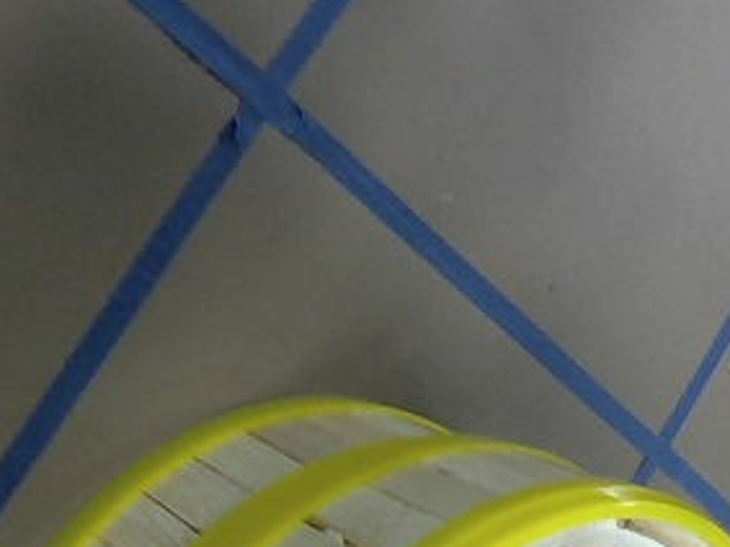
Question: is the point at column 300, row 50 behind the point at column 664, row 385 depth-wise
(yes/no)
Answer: no

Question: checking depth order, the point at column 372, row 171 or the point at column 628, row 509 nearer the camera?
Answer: point at column 628, row 509

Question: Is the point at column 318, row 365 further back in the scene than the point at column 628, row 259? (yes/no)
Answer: no

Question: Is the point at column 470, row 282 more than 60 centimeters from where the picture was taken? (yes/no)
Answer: no

